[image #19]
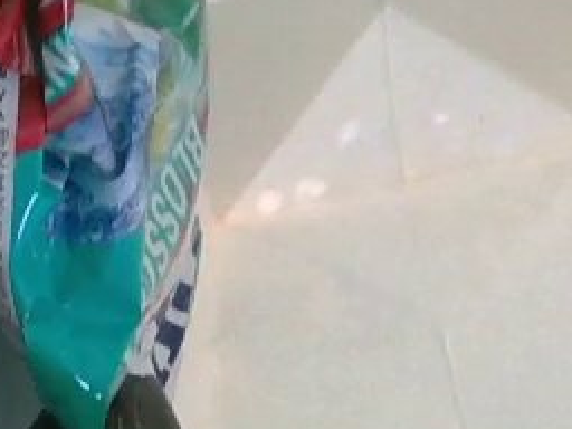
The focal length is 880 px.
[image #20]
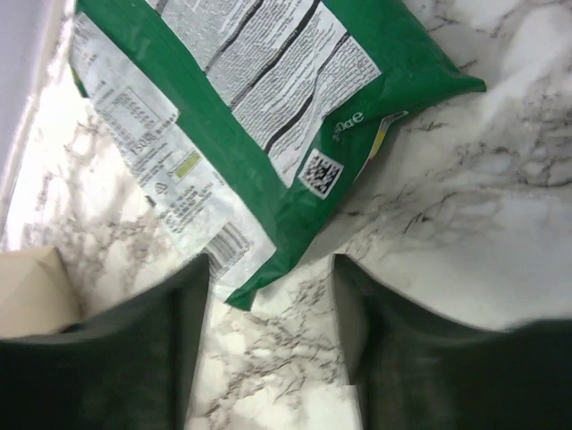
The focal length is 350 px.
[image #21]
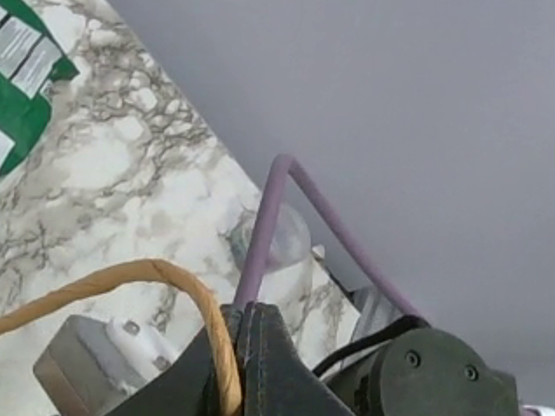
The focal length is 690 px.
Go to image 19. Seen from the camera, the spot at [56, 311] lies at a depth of 10.7 cm.
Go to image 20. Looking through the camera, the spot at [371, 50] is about 12.8 cm away.
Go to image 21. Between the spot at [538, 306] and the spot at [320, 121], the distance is 31.7 cm.
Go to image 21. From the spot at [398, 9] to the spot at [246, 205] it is 24.1 cm.
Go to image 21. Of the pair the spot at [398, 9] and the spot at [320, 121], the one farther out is the spot at [320, 121].
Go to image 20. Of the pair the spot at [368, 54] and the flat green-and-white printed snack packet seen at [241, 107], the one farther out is the flat green-and-white printed snack packet seen at [241, 107].
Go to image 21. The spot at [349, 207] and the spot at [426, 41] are 21.0 cm apart.
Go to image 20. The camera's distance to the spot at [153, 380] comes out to 8.1 cm.
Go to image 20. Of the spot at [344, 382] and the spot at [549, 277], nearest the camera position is the spot at [549, 277].
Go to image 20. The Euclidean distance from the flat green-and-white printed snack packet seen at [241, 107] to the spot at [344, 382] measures 16.1 cm.
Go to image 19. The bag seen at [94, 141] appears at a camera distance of 10.8 cm.
